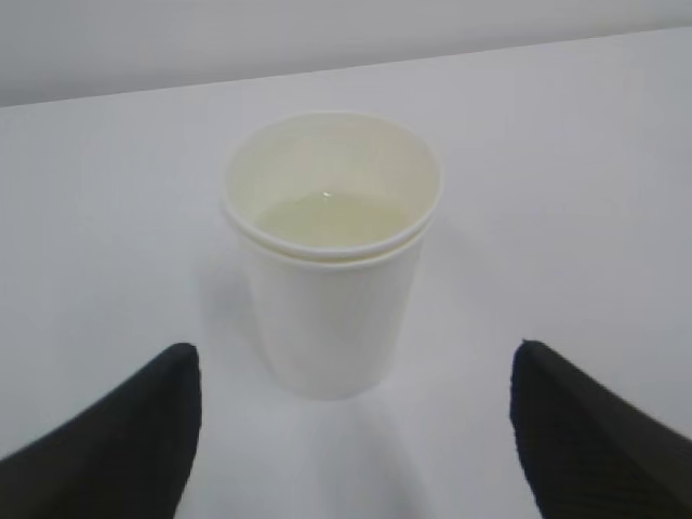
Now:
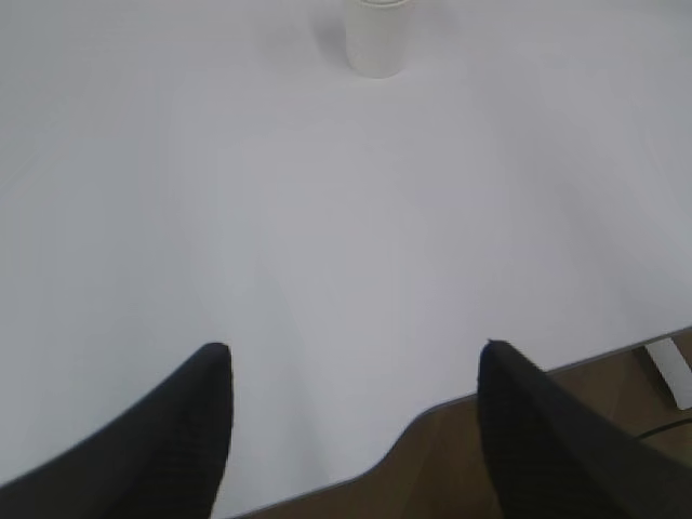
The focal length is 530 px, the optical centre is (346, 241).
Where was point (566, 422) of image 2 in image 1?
on the gripper
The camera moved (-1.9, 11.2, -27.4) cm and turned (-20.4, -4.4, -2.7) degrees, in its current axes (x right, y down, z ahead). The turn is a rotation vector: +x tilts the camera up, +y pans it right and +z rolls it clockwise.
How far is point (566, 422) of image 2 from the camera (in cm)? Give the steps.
Same point in image 1: it moves with the camera, so can't triangulate
Depth ≈ 8.5 cm
